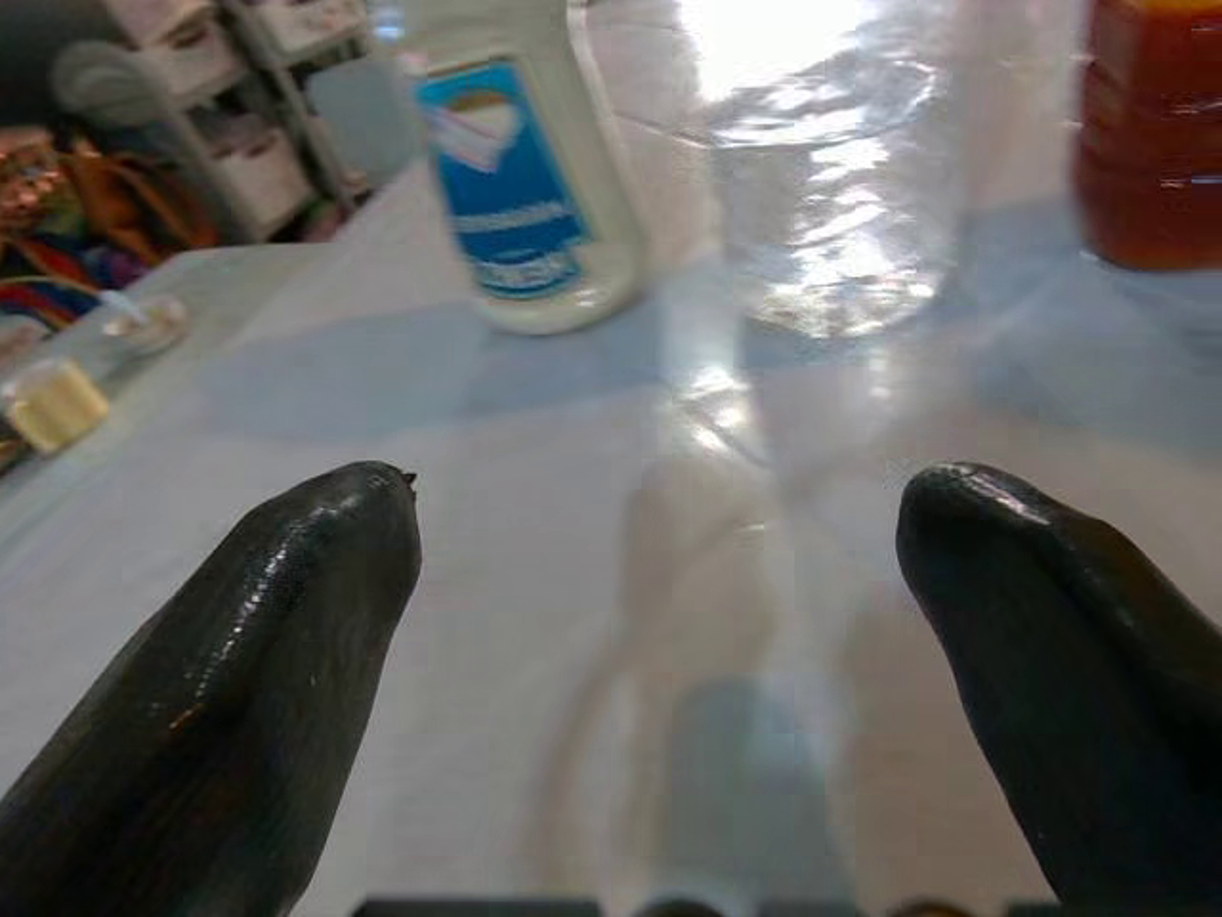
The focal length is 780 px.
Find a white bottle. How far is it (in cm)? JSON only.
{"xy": [526, 172], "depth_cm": 21.0}
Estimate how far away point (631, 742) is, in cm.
14.3
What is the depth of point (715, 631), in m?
0.154
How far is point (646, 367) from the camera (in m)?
0.227
